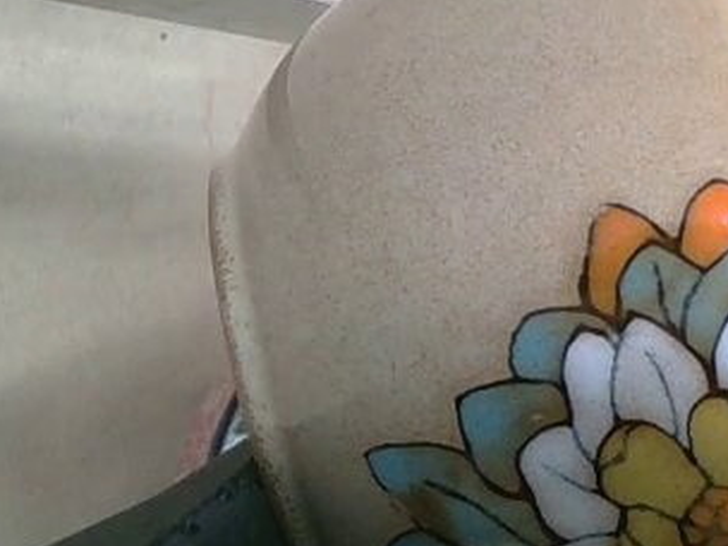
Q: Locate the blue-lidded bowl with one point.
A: I'd need a view that shows the blue-lidded bowl, and this one doesn't.
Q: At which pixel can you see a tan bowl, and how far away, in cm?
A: (x=537, y=271), 10.1 centimeters
